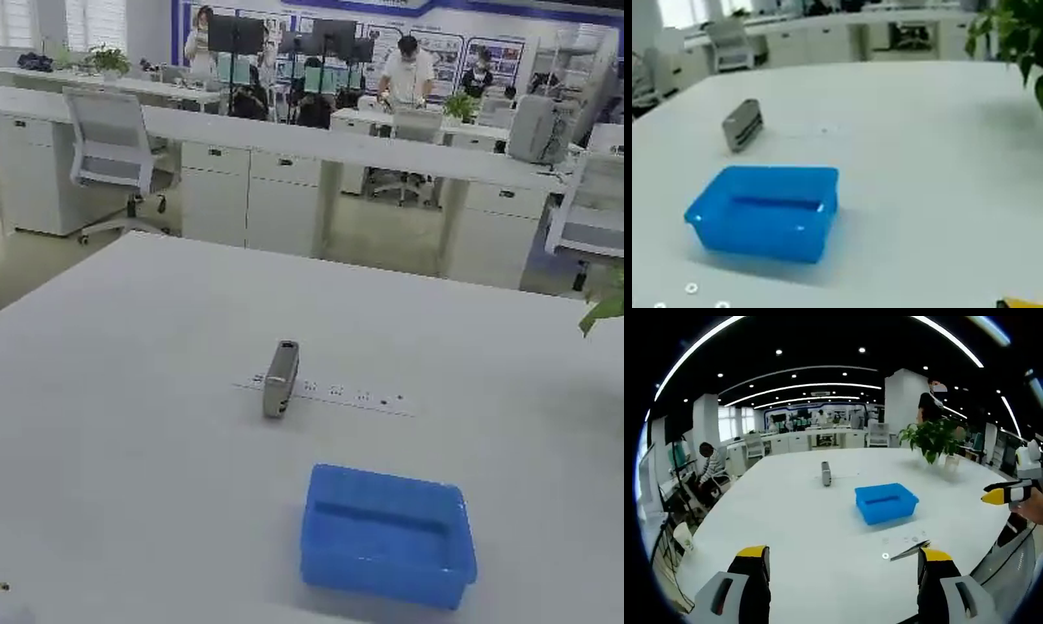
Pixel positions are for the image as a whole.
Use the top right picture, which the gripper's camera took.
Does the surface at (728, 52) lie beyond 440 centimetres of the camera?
no
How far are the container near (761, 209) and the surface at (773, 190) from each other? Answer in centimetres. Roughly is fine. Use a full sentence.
As the crow flies, the container near (761, 209) to the surface at (773, 190) is 3 centimetres.
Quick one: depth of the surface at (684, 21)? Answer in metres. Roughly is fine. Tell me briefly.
The surface at (684, 21) sits 4.99 metres from the camera.
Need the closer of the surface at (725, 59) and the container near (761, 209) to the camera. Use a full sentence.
Between the surface at (725, 59) and the container near (761, 209), the lens is nearest to the container near (761, 209).
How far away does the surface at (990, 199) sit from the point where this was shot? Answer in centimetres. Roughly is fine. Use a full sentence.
Looking through the camera, the surface at (990, 199) is about 39 centimetres away.
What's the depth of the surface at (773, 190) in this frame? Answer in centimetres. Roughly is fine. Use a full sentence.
The surface at (773, 190) appears at a camera distance of 43 centimetres.
